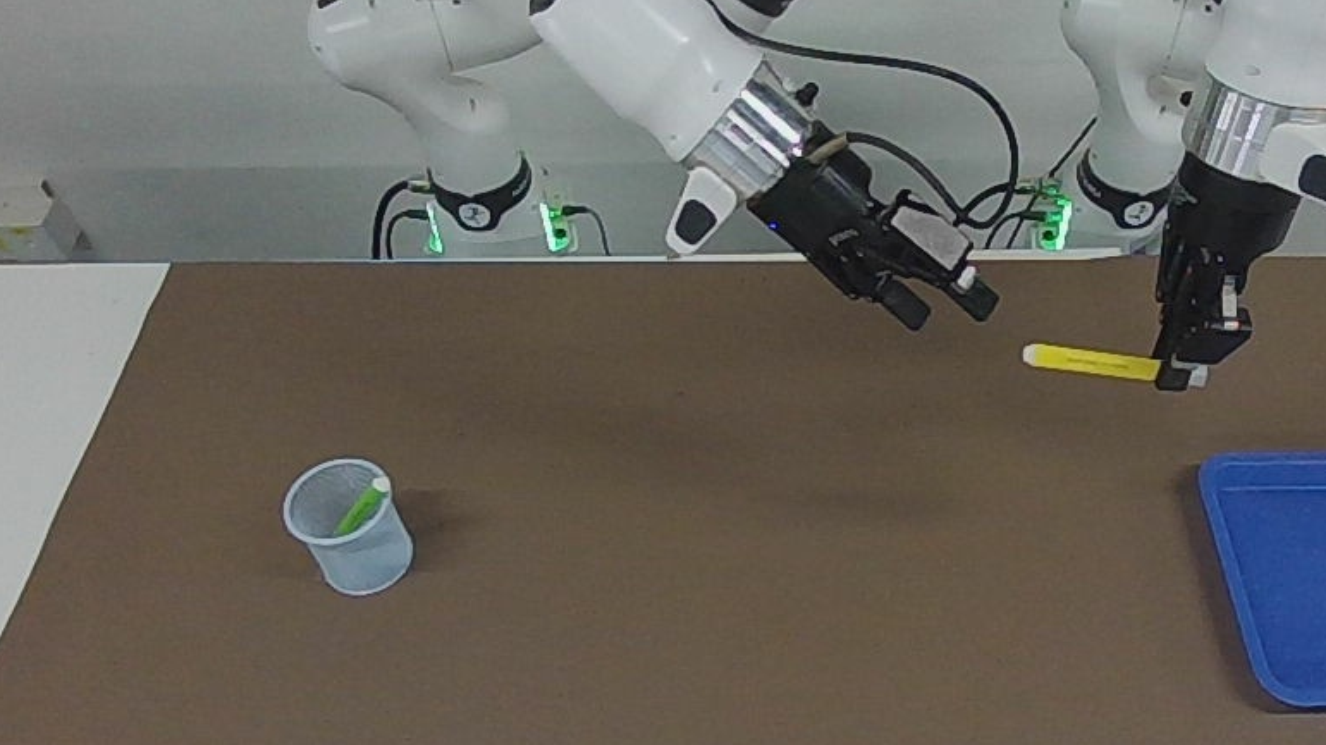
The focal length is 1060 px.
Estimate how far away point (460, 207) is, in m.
1.28
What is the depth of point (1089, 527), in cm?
104.0
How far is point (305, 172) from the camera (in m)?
1.86
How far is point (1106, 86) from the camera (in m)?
1.21
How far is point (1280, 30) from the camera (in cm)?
55.7
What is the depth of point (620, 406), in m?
1.11
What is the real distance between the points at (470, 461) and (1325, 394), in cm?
90.4
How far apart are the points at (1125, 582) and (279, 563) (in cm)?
80.0
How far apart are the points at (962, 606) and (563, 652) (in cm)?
36.8
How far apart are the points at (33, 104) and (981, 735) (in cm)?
184.5
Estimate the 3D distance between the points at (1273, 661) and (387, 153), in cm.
163.5
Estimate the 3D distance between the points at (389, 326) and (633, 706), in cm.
54.1
